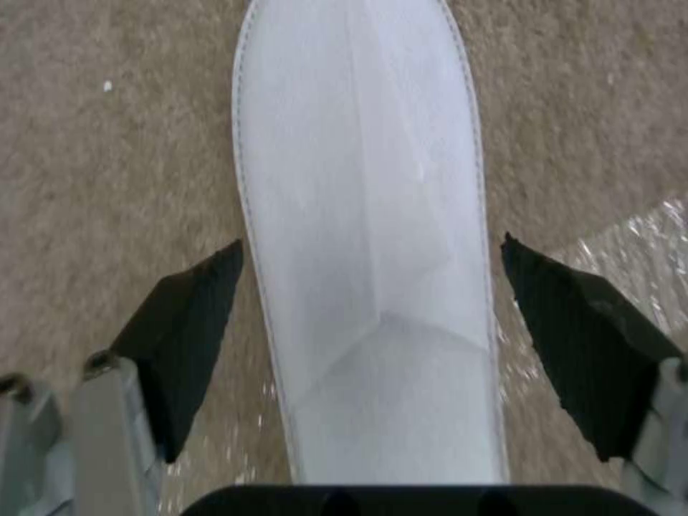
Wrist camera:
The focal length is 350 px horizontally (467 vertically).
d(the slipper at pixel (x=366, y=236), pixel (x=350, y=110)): 4.6 cm.
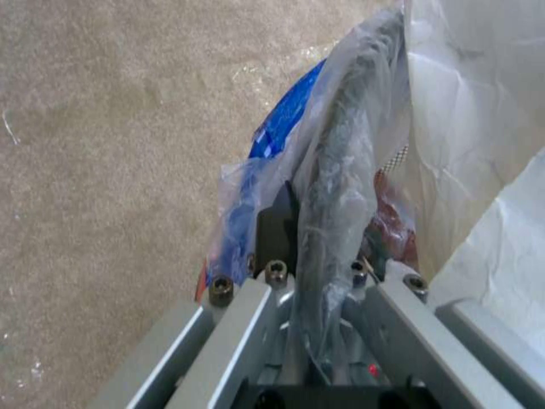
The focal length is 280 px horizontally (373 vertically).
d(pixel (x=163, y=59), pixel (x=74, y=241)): 35.0 cm.
